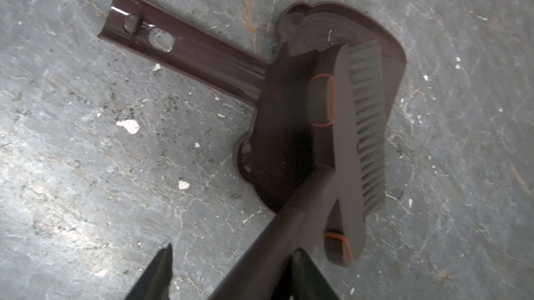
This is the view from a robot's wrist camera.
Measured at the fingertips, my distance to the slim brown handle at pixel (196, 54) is 4.5 inches.
